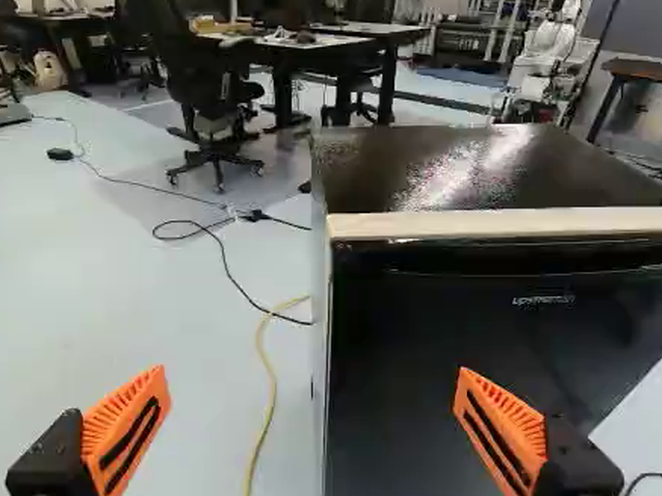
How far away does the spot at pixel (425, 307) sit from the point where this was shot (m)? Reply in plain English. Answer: Seen from the camera, the spot at pixel (425, 307) lies at a depth of 0.401 m.
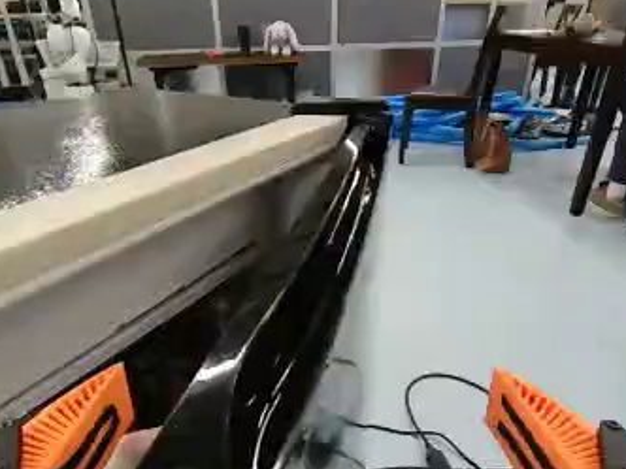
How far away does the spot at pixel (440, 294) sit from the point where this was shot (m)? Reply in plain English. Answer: Seen from the camera, the spot at pixel (440, 294) lies at a depth of 1.640 m.
